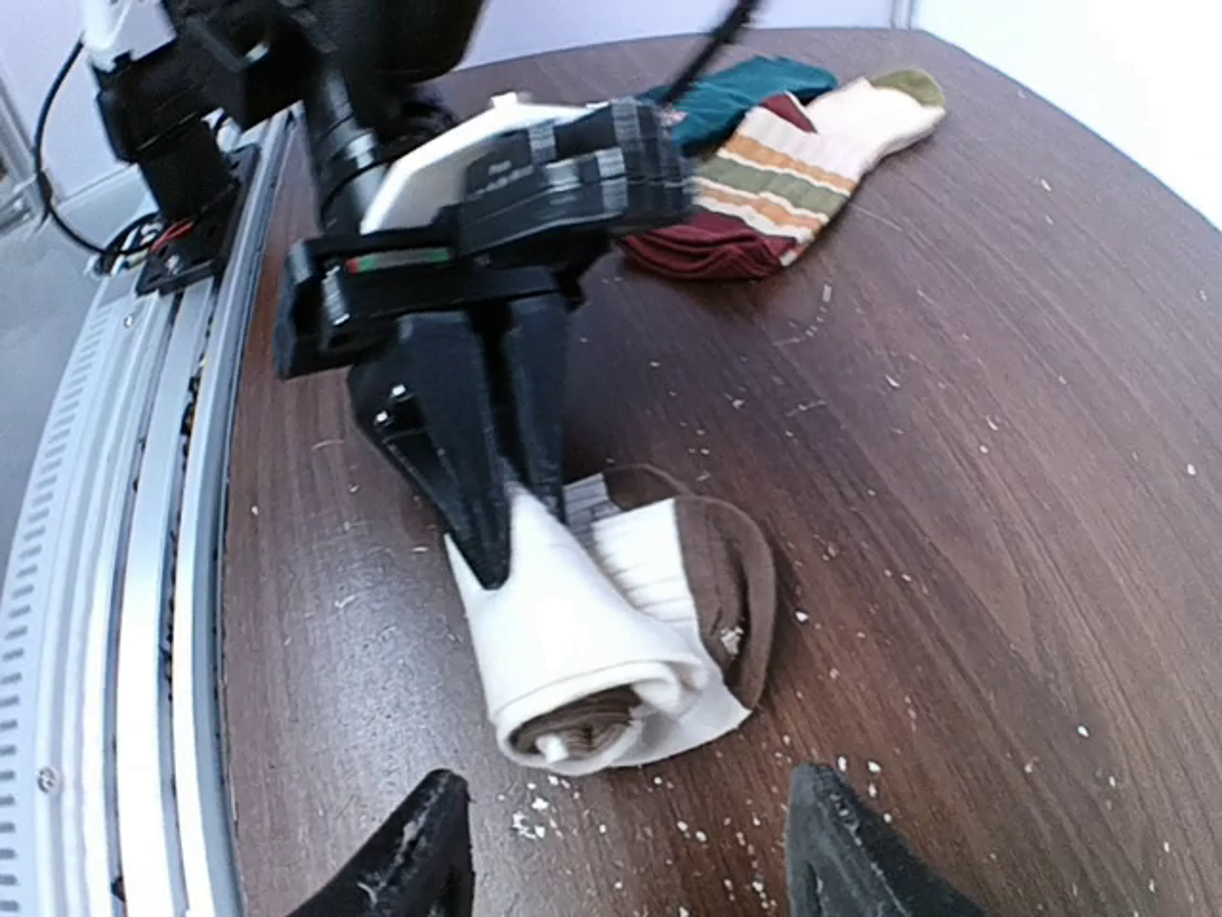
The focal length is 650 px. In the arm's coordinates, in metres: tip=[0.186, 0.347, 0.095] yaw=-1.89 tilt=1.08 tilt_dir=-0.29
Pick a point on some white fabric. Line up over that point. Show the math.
White fabric: pixel (575, 629)
Going straight down, the gripper lands at: (644, 842)
Error right in the image ≈ -0.014 m
Error up in the image ≈ 0.050 m
Image right, in the arm's axes = (cos(yaw), sin(yaw)) = (cos(-1.89), sin(-1.89)) = (-0.314, -0.949)
Image up, in the arm's axes = (-sin(yaw), cos(yaw)) = (0.949, -0.314)
Move = error right × image right + error up × image up = -0.014 × (-0.314, -0.949) + 0.050 × (0.949, -0.314) = (0.052, -0.002) m
Target = tip + move = (0.186, 0.347) + (0.052, -0.002) = (0.238, 0.345) m
Length of the move = √(0.052² + (-0.002)²) = 0.052 m
Lined up before moving (within 0.02 m)? 0.052 ≥ 0.02, so no
